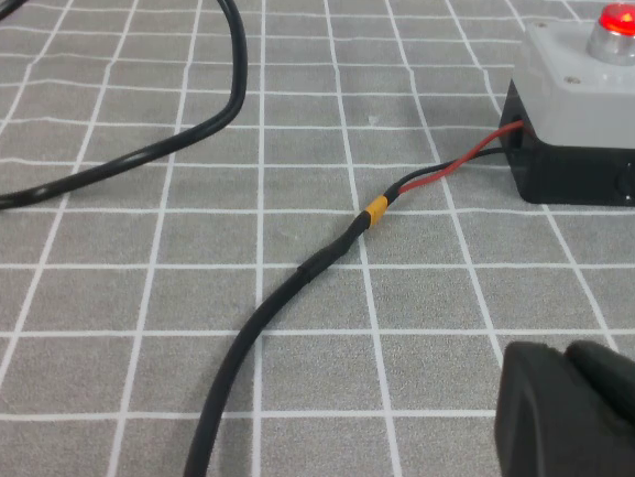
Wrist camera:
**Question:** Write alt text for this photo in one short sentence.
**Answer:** A black cable with a band of yellow-orange tape splits into red and black wires that run to a grey and black box with a red button.

**Question:** What distance is the spot at (x=564, y=291) from the camera at, in m?
**Answer:** About 0.304 m from the camera.

**Question:** Given the spot at (x=589, y=411) and the lit button at (x=626, y=21), return the one closer to the camera.
**Answer:** The spot at (x=589, y=411) is the nearer one.

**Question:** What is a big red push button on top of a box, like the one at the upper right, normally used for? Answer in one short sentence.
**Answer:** It is normally pressed to stop a machine quickly in an emergency.

**Question:** Please estimate how far the lit button at (x=626, y=21) lies from the spot at (x=91, y=429). Measure in m.
**Answer:** Straight line: 0.292 m.

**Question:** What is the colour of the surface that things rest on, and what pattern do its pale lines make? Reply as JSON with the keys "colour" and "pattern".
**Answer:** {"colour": "grey", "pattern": "grid"}

